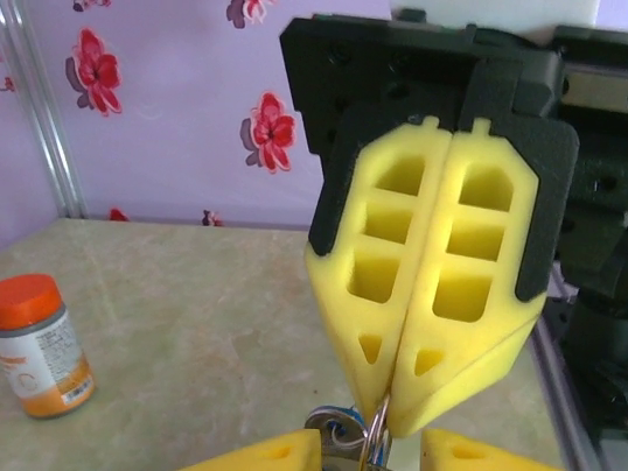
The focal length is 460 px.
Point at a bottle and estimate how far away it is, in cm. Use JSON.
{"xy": [35, 346], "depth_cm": 33.8}
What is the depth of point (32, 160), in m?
0.712
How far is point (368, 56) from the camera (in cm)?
11.5
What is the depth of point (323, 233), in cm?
10.1
